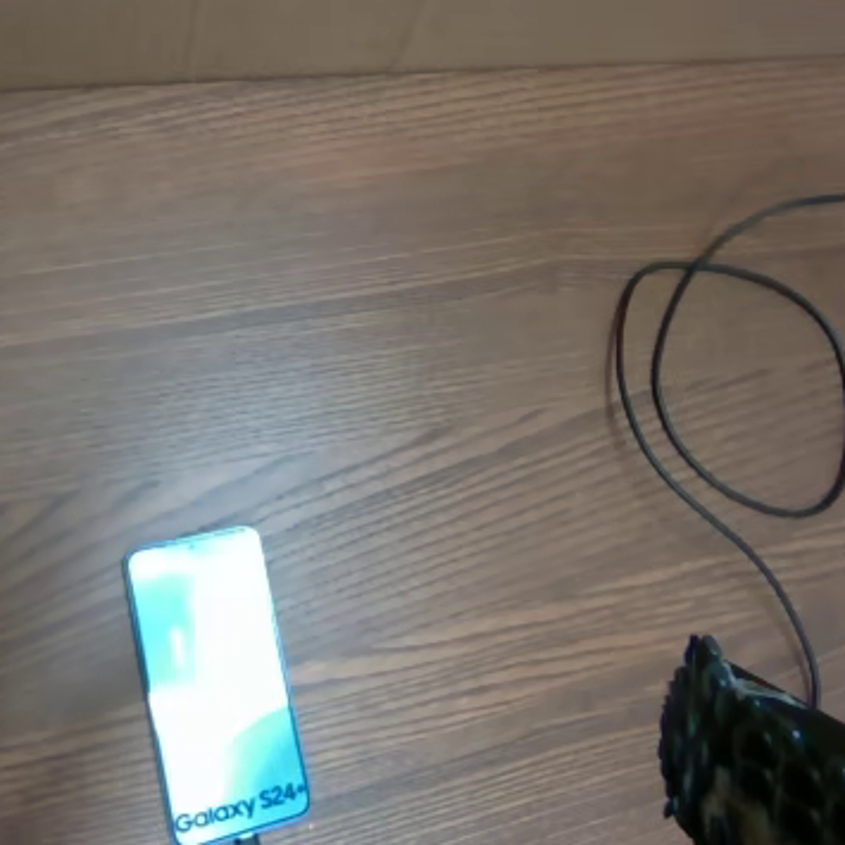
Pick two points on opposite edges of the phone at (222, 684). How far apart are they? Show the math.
Actual span ~ 7.4 cm
Opposite edges: (148, 699), (283, 673)
Span in pixels = sqrt((283 - 148)**2 + (699 - 673)**2) = 137 px
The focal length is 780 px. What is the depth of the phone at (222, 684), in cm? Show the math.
Depth = focal length * actual span / span in pixels = 780 * 7.4 / 137 = 42.1 cm
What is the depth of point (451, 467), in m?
0.49
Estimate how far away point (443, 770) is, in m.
0.45
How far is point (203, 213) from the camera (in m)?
0.49
